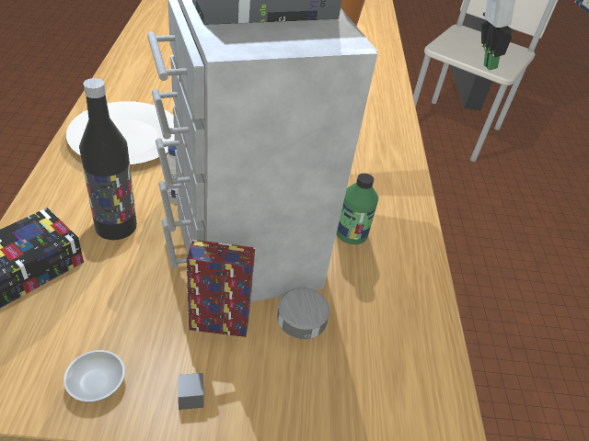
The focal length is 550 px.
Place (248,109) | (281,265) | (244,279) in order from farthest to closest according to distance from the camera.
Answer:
(281,265)
(244,279)
(248,109)

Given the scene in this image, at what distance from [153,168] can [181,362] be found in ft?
1.576

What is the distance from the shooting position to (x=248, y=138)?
69.8 centimetres

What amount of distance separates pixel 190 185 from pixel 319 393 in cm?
36.7

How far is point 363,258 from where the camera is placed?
1044 millimetres

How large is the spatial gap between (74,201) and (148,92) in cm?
42.9

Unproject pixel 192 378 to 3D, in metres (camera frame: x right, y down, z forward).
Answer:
(-0.145, 0.226, 0.785)

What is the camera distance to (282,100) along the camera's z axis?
674mm

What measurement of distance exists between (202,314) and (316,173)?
0.285 meters

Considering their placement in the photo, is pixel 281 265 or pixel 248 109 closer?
pixel 248 109

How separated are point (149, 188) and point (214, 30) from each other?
0.521 meters

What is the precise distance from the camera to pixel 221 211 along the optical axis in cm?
77.2

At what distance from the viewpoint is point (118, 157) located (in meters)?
0.894

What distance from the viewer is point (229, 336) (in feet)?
2.900

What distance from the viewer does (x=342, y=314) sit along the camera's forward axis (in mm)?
941

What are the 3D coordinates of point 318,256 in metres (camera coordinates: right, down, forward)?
(0.041, 0.060, 0.911)

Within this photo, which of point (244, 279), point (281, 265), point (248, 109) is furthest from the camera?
point (281, 265)

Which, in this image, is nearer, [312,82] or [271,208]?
[312,82]

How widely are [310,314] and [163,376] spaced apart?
246 millimetres

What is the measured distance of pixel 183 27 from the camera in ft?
2.292

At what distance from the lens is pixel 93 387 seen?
79.2cm

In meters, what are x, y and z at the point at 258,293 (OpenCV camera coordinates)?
(-0.062, 0.124, 0.929)

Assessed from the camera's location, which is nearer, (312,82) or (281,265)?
(312,82)
